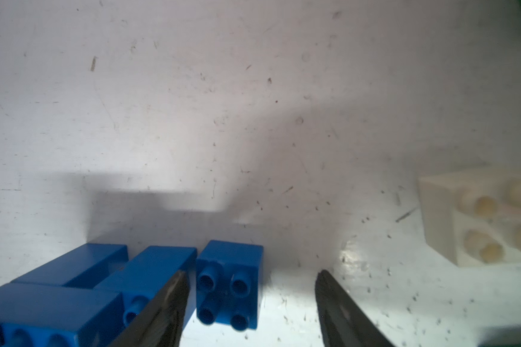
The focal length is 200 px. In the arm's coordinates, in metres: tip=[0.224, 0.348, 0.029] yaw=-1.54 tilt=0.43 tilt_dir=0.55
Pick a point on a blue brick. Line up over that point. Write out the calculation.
Blue brick: pixel (228, 263)
Going straight down, the gripper lands at: (253, 281)
Offset right in the picture ≈ -0.013 m
Offset up in the picture ≈ 0.007 m
Picture right, in the arm's axes = (cos(yaw), sin(yaw)) = (cos(-1.54), sin(-1.54)) = (0.031, -1.000)
Picture up, in the arm's axes = (-sin(yaw), cos(yaw)) = (1.000, 0.031)
Move = offset right × picture right + offset up × picture up = -0.013 × (0.031, -1.000) + 0.007 × (1.000, 0.031) = (0.007, 0.013) m
New position = tip + move = (0.224, 0.348) + (0.007, 0.013) = (0.231, 0.361) m
Distance to move = √(0.007² + 0.013²) = 0.015 m
Lined up to begin with (within 0.02 m)? 0.015 < 0.02, so yes
